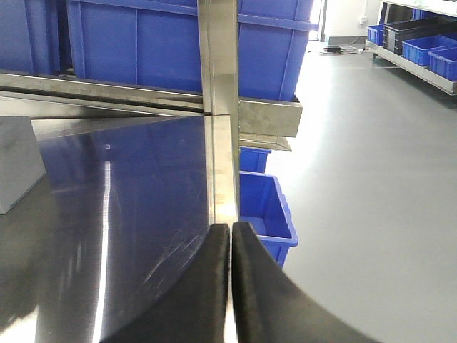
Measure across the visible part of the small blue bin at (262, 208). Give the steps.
Real size ~ 33.4 cm
Opposite edges: (251, 172), (282, 266)
Size in pixels = sqrt((282 - 251)**2 + (266 - 172)**2) = 99 px
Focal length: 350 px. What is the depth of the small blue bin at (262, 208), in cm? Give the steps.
Distance = focal length * real size / size in pixels = 350 * 33.4 / 99 = 118.1 cm
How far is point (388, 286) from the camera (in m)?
1.274
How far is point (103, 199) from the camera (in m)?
0.417
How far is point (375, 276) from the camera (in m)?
1.323
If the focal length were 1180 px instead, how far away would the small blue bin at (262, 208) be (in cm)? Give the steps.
Distance = focal length * real size / size in pixels = 1180 * 33.4 / 99 = 398.1 cm
